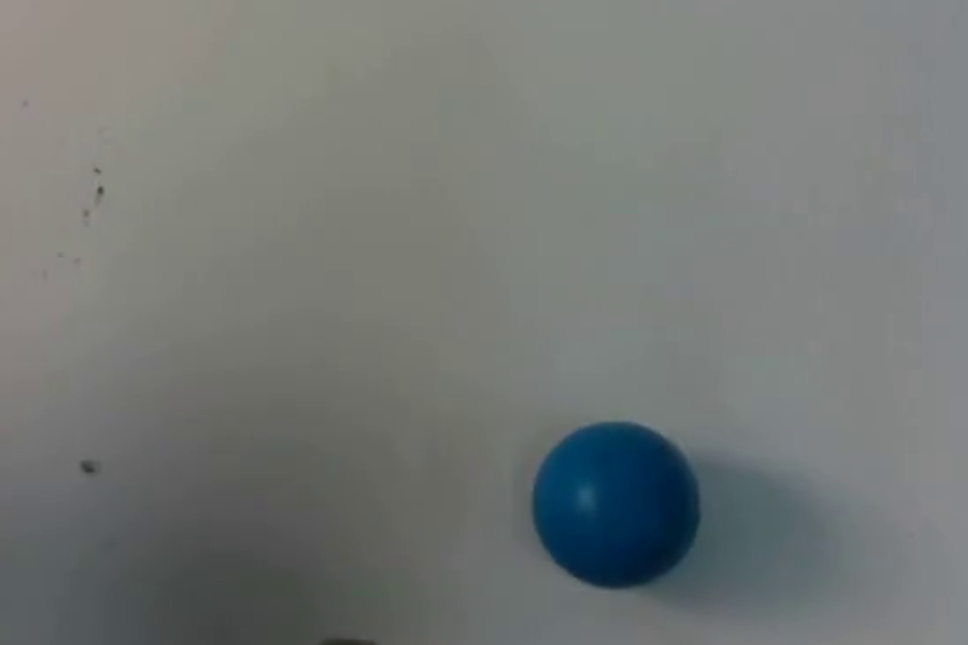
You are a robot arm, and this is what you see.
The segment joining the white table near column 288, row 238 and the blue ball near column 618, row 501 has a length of 12.3 centimeters.
